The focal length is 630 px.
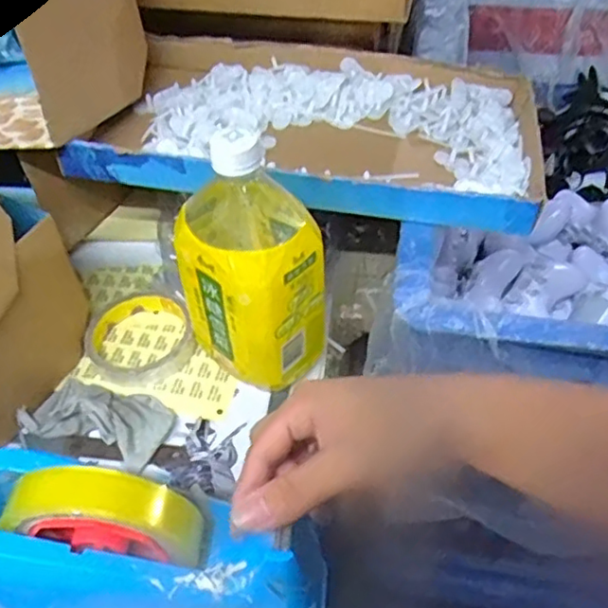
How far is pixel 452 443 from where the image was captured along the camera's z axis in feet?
1.144

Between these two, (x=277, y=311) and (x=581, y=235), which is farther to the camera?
(x=581, y=235)

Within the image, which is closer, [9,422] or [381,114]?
[9,422]

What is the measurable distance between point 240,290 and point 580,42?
890 millimetres

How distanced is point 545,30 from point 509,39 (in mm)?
59

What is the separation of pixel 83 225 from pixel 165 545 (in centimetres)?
36.4

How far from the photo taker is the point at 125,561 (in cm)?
32.5

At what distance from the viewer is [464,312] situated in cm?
41.2

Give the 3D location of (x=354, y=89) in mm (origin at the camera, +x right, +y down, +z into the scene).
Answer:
(46, -197, 581)

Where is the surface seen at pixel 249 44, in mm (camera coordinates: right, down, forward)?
(-52, -249, 608)

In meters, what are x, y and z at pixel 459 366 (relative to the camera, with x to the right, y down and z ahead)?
(0.105, 0.042, 0.428)

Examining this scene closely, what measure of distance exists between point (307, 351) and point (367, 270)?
143 millimetres

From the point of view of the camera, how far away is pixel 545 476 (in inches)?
13.41

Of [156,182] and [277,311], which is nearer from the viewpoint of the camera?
[277,311]

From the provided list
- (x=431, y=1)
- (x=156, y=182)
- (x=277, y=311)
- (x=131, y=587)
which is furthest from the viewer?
(x=431, y=1)

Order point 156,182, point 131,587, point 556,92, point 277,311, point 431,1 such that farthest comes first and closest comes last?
point 556,92 → point 431,1 → point 156,182 → point 277,311 → point 131,587

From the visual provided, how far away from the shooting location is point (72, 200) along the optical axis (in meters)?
0.586

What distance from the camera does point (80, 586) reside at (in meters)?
0.330

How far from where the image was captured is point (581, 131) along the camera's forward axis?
1.055 meters

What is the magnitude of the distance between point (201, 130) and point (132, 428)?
248 mm

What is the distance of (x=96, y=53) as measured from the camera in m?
0.506

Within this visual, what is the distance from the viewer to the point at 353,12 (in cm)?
55.8

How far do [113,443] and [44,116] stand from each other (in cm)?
24.4
